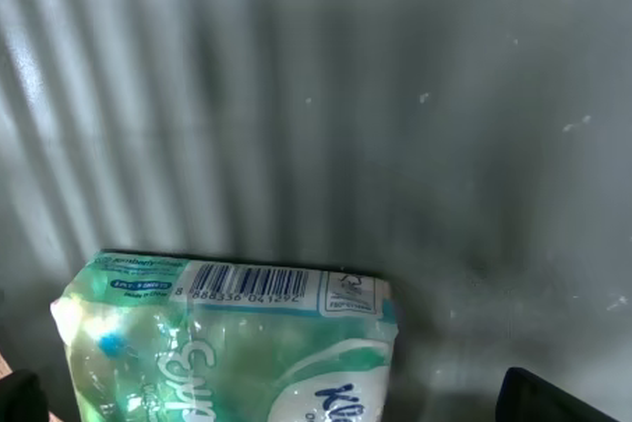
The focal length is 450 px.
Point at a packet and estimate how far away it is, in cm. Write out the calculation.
Location: (230, 352)
Edges: (67, 356), (387, 383)
Size in pixels = √((387 − 67)² + (383 − 356)²) = 321 px
Physical size ≈ 7.2 cm
Depth = focal length × physical size ÷ size in pixels = 450 × 7.2 ÷ 321 = 10.1 cm
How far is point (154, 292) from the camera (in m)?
0.099
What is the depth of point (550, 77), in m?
0.083
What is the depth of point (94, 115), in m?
0.101
